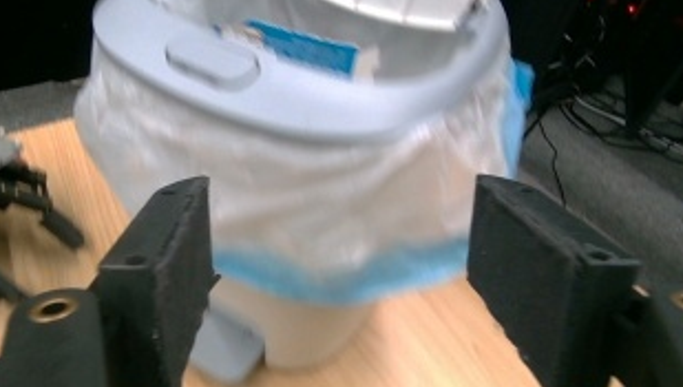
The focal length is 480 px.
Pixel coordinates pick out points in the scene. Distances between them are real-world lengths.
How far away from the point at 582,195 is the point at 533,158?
0.196 m

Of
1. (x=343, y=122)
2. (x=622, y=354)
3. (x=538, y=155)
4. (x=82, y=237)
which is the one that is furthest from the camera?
(x=538, y=155)

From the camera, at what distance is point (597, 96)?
2031 mm

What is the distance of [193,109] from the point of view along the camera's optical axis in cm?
18.2

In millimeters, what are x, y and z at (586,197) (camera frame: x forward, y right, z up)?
(1609, 781, -12)

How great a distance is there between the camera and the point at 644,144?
185.3 centimetres

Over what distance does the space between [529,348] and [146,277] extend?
0.204 ft

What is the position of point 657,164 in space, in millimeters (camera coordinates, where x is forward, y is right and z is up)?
(1782, 1107, 104)

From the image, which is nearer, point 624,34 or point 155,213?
point 155,213

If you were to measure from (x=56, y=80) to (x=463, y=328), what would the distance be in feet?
4.523

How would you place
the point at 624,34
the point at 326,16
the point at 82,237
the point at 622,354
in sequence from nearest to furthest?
the point at 622,354, the point at 326,16, the point at 82,237, the point at 624,34

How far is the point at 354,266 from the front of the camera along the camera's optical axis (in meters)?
0.218

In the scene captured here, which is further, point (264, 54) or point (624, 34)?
point (624, 34)

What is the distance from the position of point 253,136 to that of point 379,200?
58mm

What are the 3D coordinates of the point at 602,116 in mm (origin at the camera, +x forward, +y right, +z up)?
(1945, 1010, 304)

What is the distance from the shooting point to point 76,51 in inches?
51.11

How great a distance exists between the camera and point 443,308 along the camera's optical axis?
16.61 inches

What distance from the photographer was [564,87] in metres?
1.900

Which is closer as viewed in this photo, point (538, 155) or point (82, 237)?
point (82, 237)

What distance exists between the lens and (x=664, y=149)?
182.9 cm

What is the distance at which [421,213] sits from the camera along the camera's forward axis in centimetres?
20.9

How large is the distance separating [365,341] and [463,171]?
222mm

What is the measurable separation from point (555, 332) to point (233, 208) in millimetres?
153
